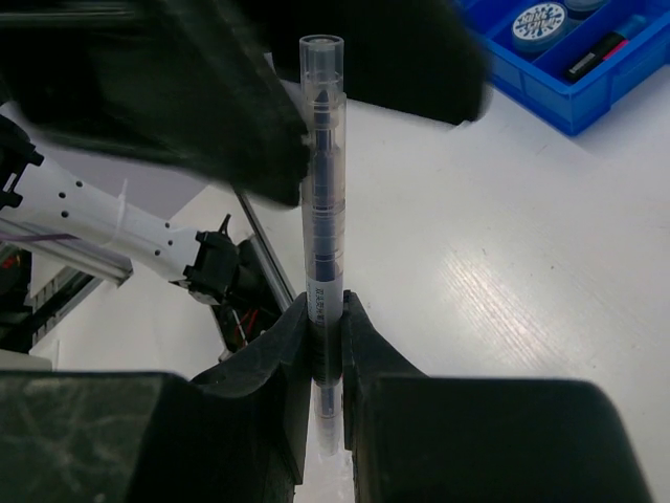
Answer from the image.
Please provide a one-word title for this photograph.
Grasp

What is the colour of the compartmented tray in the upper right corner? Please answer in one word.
Blue

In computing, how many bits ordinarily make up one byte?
Eight bits

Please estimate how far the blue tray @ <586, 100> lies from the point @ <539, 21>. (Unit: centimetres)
13cm.

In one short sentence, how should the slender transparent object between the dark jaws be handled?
It should be held gently but firmly, without squeezing hard enough to crack its casing.

